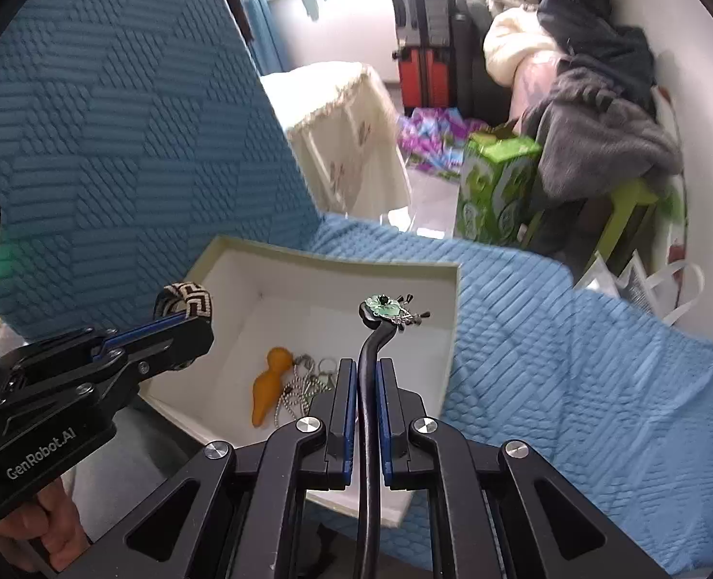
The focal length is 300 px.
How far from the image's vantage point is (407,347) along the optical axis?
28.7cm

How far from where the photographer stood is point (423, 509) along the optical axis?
19.8 centimetres

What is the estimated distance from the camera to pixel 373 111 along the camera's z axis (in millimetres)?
578

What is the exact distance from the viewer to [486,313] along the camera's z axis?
29.5 cm

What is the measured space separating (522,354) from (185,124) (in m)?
0.394

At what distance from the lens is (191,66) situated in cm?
18.5

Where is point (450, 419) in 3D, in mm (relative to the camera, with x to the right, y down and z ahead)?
(85, 118, 241)

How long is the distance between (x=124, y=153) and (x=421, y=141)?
1168 millimetres

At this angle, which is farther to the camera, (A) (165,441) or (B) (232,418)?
(B) (232,418)

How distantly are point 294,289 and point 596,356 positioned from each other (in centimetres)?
33.9

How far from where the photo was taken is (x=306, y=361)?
30.1 cm

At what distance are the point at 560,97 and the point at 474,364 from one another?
24.11 inches

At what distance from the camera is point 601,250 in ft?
1.616

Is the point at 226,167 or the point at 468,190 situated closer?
the point at 226,167

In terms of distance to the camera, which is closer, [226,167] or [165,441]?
[165,441]

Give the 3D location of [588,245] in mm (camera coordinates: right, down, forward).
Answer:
(775, -150, 757)

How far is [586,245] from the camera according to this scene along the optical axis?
75.9 centimetres
